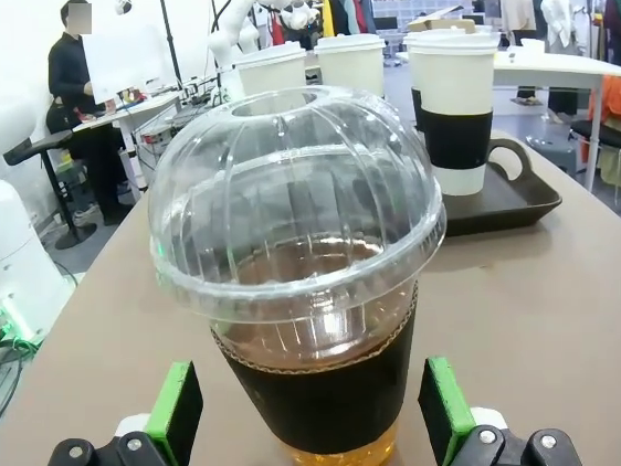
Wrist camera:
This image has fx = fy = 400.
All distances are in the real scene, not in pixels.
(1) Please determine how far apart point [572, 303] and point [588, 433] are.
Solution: approx 0.116 m
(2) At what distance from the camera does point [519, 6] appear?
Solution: It's 3.660 m away.
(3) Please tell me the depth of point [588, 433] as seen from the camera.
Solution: Its depth is about 0.164 m.
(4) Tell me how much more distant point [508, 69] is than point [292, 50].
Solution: Estimated 0.906 m.
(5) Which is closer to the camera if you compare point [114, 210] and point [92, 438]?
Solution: point [92, 438]
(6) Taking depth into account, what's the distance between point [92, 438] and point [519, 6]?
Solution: Roughly 5.114 m in a straight line.
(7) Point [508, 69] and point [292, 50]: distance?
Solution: That's roughly 1.286 m.
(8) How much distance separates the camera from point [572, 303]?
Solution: Maybe 0.254 m.
